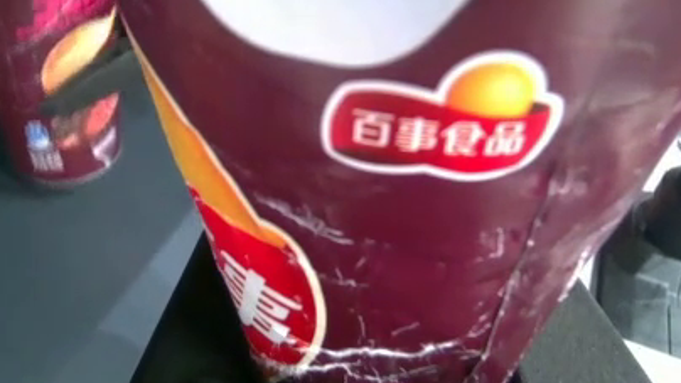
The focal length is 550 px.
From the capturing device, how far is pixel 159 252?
0.341 metres

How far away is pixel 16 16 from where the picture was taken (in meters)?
0.244

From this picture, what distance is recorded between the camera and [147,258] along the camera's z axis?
0.335 meters

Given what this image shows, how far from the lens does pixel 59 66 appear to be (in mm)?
274

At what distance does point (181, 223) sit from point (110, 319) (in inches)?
3.06

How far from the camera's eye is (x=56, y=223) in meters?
0.328

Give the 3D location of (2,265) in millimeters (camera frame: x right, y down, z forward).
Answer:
(-189, 42, 302)

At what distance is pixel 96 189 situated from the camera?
35.3 cm

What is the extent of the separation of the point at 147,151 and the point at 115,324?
0.438ft

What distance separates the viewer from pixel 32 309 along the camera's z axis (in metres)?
0.294

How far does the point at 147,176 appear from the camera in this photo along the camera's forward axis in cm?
37.5

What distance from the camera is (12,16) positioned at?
244mm

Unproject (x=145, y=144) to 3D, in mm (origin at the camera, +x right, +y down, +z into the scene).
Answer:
(-140, -34, 391)

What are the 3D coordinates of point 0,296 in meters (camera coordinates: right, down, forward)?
(-0.184, 0.057, 0.292)
